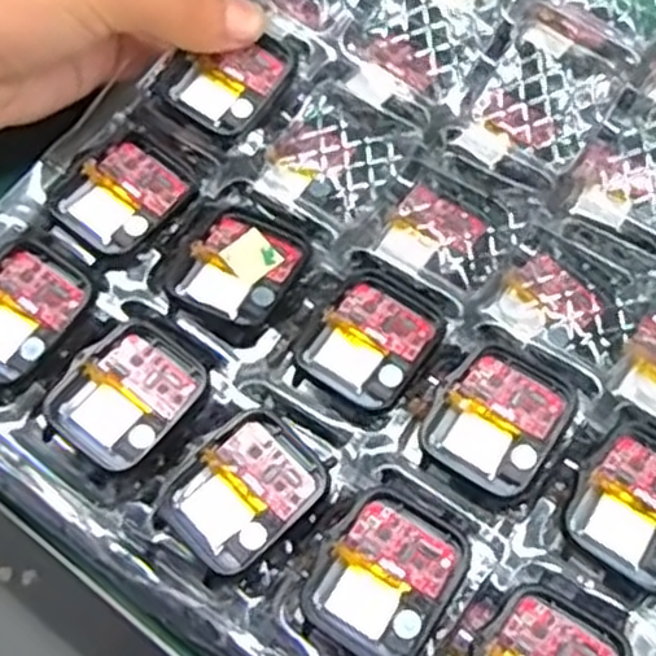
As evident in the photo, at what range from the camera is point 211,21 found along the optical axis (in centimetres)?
31.0

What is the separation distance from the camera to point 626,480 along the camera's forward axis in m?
0.252

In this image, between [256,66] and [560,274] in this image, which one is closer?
[560,274]

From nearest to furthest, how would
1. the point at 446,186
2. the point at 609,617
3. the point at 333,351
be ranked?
1. the point at 609,617
2. the point at 333,351
3. the point at 446,186

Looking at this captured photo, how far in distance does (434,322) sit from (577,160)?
8.0 cm

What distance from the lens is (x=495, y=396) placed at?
26.8 centimetres

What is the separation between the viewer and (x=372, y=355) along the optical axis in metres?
0.279

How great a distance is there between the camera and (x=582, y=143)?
11.91 inches

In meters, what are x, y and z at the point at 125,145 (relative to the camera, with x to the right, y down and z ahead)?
(-0.068, -0.062, 0.310)

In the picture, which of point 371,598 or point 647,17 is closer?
point 371,598

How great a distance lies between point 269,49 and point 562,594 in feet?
0.691

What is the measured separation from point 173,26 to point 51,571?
864mm

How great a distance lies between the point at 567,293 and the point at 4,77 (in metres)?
0.192

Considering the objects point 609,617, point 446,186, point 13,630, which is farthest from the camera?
point 13,630

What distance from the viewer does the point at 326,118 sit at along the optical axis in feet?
1.043

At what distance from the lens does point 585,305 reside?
0.931 ft

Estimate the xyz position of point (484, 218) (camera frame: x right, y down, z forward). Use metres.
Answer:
(0.054, -0.038, 0.303)

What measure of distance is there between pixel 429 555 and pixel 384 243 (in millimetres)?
109

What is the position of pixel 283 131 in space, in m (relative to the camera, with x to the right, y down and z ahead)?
(-0.015, -0.070, 0.318)

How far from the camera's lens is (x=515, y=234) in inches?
11.72

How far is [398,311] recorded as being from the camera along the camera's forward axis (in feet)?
0.934

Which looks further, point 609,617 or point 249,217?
point 249,217

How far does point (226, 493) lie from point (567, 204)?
0.488 ft
